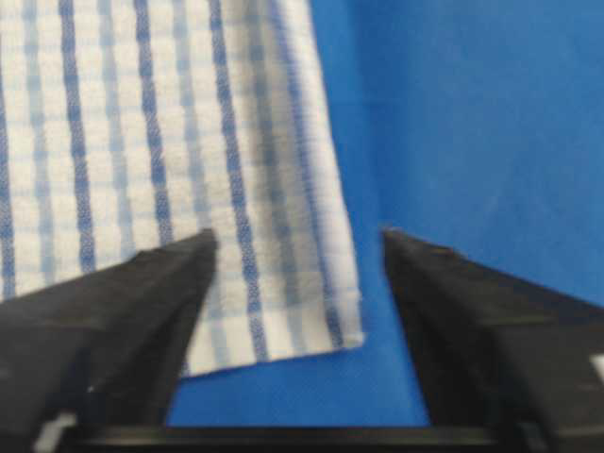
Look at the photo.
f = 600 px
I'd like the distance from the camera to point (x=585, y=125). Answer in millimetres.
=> 213
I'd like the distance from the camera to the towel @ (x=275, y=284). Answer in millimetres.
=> 202
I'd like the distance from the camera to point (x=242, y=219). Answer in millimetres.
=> 205
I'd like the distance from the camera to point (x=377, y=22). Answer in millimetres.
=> 215
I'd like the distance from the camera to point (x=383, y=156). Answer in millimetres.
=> 209
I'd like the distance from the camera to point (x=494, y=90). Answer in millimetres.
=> 214
